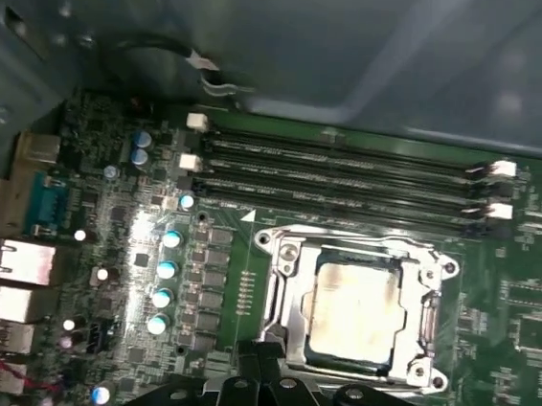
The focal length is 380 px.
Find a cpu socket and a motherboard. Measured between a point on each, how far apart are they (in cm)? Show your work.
Cpu socket: pixel (353, 299), depth ≈ 18.3 cm
Motherboard: pixel (176, 234), depth ≈ 18.7 cm
Difference across the image ≈ 9.2 cm
Depth difference = 18.7 − 18.3 = 0.4 cm
Straight-line distance = √(difference across the image² + depth difference²) = √(9.2² + 0.4²) = 9.2 cm
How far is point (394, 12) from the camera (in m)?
0.114
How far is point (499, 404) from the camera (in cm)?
18.6
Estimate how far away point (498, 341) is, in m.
0.189
